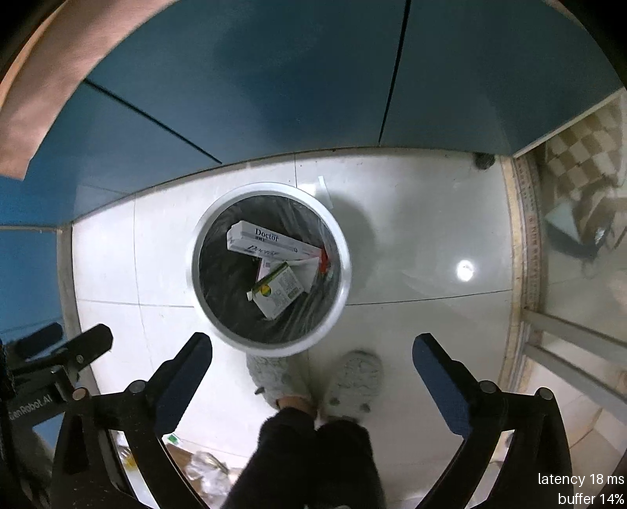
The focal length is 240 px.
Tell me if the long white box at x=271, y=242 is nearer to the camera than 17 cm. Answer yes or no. No.
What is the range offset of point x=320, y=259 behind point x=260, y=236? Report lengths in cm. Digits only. 8.2
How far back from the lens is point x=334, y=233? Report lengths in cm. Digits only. 29.0
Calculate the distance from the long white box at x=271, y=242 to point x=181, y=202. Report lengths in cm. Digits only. 36.7
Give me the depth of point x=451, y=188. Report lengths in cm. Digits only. 51.8
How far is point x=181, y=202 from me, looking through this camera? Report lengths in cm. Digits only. 59.5
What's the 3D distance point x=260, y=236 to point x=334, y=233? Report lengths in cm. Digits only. 15.9
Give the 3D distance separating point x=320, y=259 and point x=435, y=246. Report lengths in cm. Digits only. 28.9
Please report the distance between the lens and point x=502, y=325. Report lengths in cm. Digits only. 51.5
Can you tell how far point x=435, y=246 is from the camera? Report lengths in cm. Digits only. 53.4
